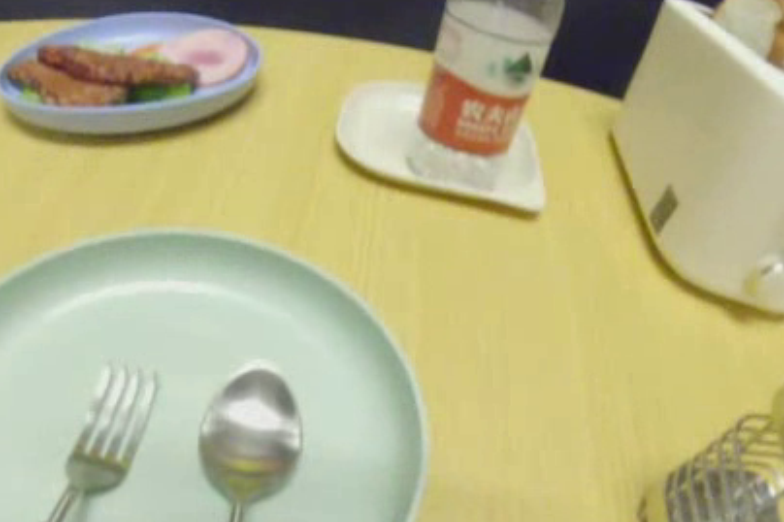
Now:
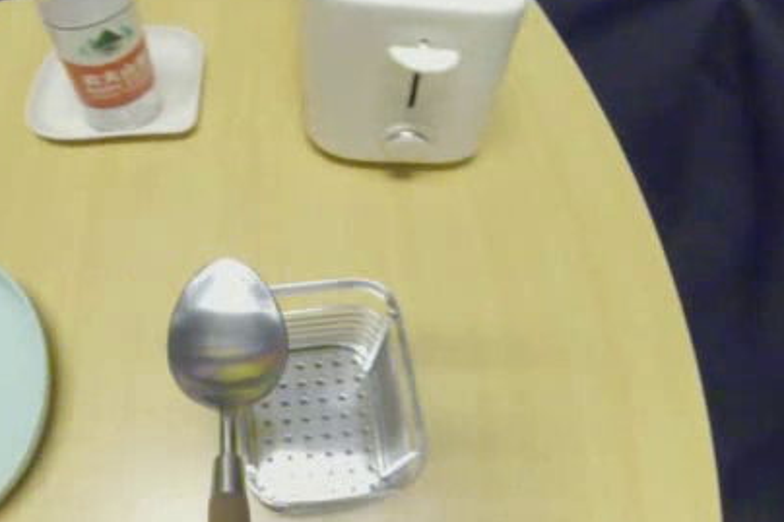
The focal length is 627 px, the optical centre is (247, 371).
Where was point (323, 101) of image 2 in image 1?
[702, 216]
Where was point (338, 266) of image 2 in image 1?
[707, 393]
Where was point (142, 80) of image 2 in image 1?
[508, 136]
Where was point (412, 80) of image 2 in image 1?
out of view
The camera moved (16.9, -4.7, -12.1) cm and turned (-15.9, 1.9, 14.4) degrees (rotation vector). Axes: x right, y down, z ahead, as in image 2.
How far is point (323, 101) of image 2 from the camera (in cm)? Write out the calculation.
Match in image 1: (702, 216)
Lens distortion: too large to triangulate
Depth ≈ 36.0 cm
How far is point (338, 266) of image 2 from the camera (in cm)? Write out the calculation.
Match in image 1: (707, 393)
Lens distortion: too large to triangulate
Depth ≈ 38.3 cm
